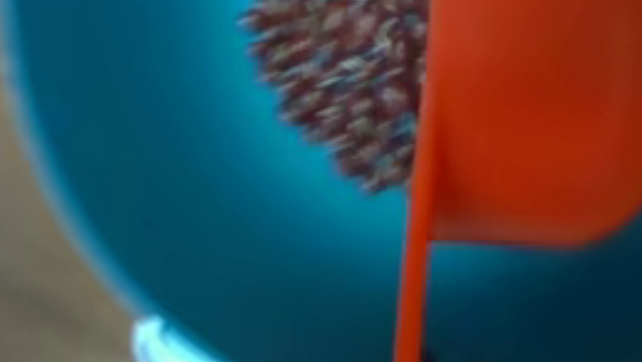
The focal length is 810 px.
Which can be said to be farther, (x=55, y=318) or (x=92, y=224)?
(x=55, y=318)

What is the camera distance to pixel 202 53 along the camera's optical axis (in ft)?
0.670

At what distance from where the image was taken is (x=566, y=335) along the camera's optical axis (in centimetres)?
14.7

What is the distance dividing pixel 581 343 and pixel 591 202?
0.212 feet

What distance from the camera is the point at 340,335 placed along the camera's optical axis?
16.8cm

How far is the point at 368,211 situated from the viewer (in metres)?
0.201

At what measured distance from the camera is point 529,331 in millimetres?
155

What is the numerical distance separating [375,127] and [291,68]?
0.028m

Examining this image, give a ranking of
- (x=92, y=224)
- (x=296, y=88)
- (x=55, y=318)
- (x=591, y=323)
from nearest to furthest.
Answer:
(x=591, y=323), (x=92, y=224), (x=296, y=88), (x=55, y=318)

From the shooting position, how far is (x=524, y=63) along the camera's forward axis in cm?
8.2

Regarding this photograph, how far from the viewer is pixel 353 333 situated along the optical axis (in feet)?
0.555

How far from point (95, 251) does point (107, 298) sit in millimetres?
139

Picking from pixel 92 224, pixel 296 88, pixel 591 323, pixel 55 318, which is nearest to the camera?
pixel 591 323

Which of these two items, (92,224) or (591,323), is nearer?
(591,323)

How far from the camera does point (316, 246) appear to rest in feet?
0.635

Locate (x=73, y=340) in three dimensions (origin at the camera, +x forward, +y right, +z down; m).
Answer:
(0.306, -0.088, 0.057)

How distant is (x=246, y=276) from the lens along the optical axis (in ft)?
0.587

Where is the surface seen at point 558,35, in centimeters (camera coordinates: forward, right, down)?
(8.1, 2.5, -1.5)

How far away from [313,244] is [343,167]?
0.076 feet

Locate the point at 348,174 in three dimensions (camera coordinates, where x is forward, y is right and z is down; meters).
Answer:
(0.206, 0.007, -0.002)

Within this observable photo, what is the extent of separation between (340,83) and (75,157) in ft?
0.214

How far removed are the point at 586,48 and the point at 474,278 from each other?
10.6 centimetres
